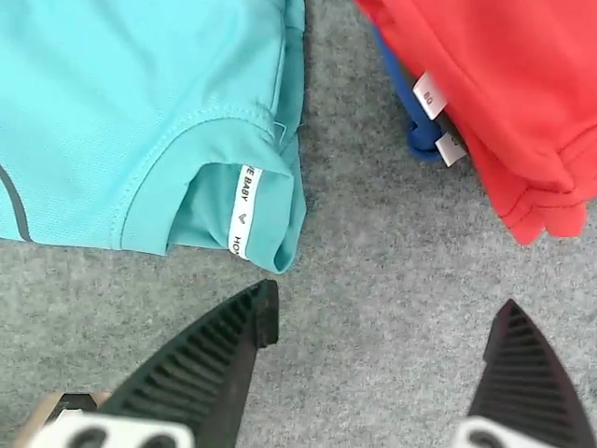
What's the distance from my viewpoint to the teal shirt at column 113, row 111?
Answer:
The distance between the lens and the teal shirt at column 113, row 111 is 199 mm.
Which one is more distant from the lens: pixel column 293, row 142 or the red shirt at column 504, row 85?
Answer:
Comparing how far pixel column 293, row 142 and the red shirt at column 504, row 85 are from the camera, the farther is pixel column 293, row 142.
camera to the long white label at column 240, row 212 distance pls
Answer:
The long white label at column 240, row 212 appears at a camera distance of 197 mm.
